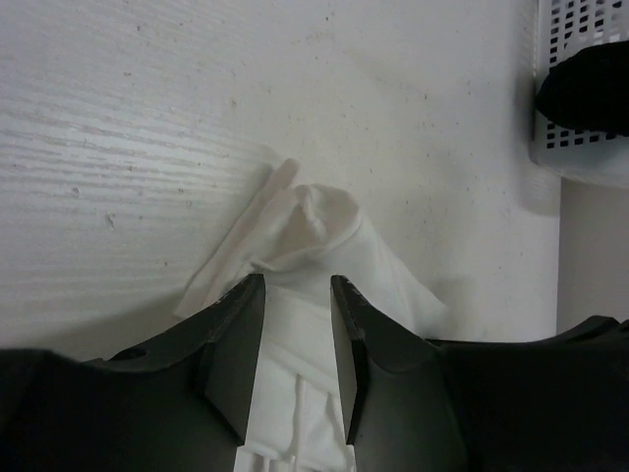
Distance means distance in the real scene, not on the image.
Question: What's the spatial distance between pixel x=104, y=131 and pixel x=42, y=274?
Answer: 4.8cm

Question: What's the range from the camera to pixel x=104, y=131?
Answer: 12.1cm

Question: What's farther from the viewpoint: pixel x=365, y=92 or pixel x=257, y=301?
Answer: Pixel x=365, y=92

